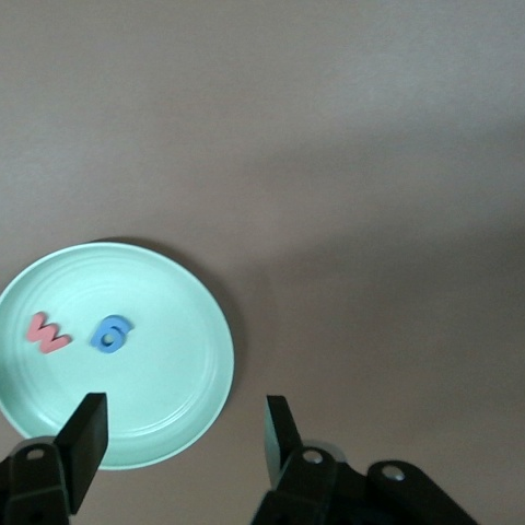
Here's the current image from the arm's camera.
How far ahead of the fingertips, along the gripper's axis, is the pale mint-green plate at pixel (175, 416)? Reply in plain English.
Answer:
The pale mint-green plate at pixel (175, 416): 8.0 inches.
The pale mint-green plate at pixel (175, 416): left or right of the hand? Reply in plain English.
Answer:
Left, as far as I can tell.
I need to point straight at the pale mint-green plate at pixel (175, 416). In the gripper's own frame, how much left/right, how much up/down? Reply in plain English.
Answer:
Shift 0.9 inches to the left and 3.5 inches down.
